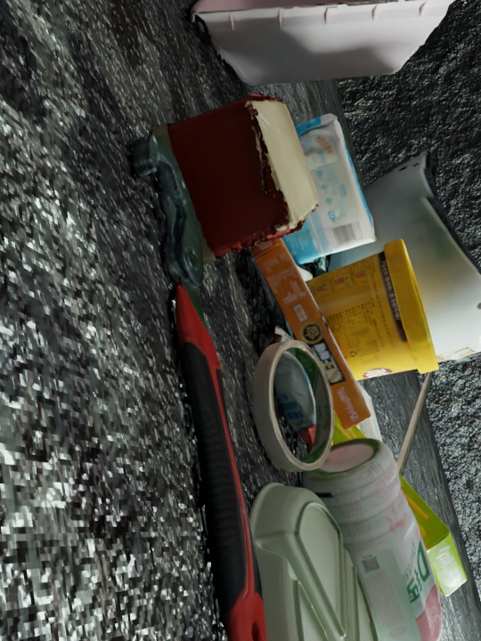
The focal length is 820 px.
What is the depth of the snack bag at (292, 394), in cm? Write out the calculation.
Edges: (289, 334), (291, 451)
Actual size: about 8.4 cm
Size in the image = sqrt((291 - 289)^2 + (451 - 334)^2) = 117 px
Distance from the camera = focal length * actual size / size in the image = 820 * 8.4 / 117 = 58.9 cm
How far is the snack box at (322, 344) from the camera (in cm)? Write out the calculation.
Edges: (266, 241), (358, 424)
Actual size: about 15.7 cm
Size in the image = sqrt((358 - 266)^2 + (424 - 241)^2) = 205 px
Distance from the camera = focal length * actual size / size in the image = 820 * 15.7 / 205 = 62.8 cm
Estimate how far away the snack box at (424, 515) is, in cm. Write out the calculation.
Edges: (336, 418), (459, 588)
Actual size: about 17.4 cm
Size in the image = sqrt((459 - 336)^2 + (588 - 418)^2) = 210 px
Distance from the camera = focal length * actual size / size in the image = 820 * 17.4 / 210 = 67.9 cm
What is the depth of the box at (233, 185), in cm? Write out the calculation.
Edges: (222, 106), (270, 239)
Actual size: about 9.4 cm
Size in the image = sqrt((270 - 222)^2 + (239 - 106)^2) = 141 px
Distance from the camera = focal length * actual size / size in the image = 820 * 9.4 / 141 = 54.7 cm
